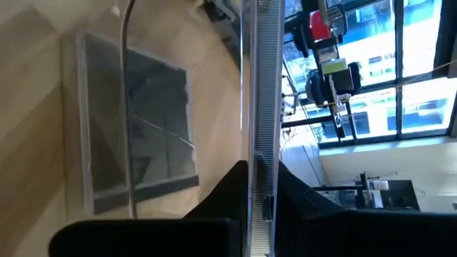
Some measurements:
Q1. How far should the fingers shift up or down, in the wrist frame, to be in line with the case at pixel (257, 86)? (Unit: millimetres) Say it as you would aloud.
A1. forty-three millimetres up

